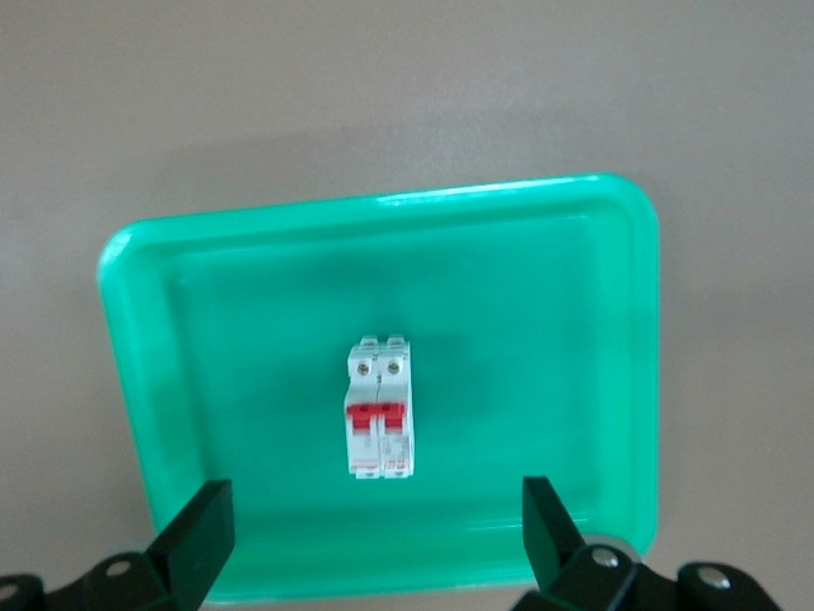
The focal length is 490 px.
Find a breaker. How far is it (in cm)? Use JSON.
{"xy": [380, 424], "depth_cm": 27.3}
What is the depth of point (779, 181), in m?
0.299
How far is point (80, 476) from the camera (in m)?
0.349
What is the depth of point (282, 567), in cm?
35.0
